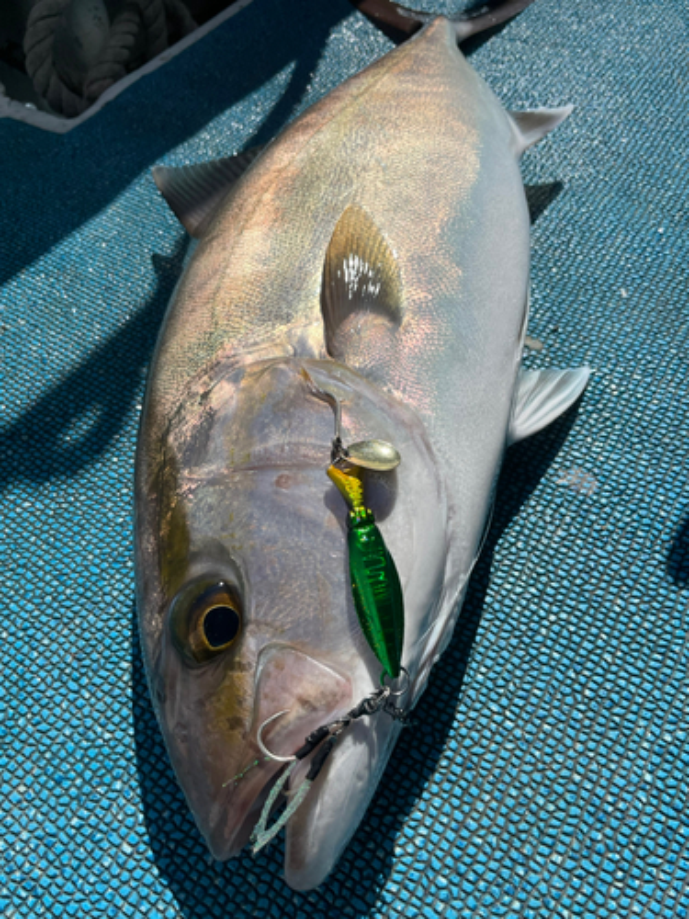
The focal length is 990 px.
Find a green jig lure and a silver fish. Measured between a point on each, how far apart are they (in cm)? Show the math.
Green jig lure: at (372, 576), depth: about 42.1 cm
Silver fish: at (254, 438), depth: about 46.0 cm
Difference across the image: about 8.0 cm
Depth difference = 46.0 - 42.1 = 3.9 cm
Total distance = sqrt(difference across the image^2 + depth difference^2) = sqrt(8.0^2 + 3.9^2) = 8.9 cm
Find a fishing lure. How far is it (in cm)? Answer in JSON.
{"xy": [370, 616], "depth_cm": 41.9}
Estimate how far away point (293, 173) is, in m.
0.593
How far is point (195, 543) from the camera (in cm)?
44.6
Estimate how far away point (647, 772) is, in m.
0.499
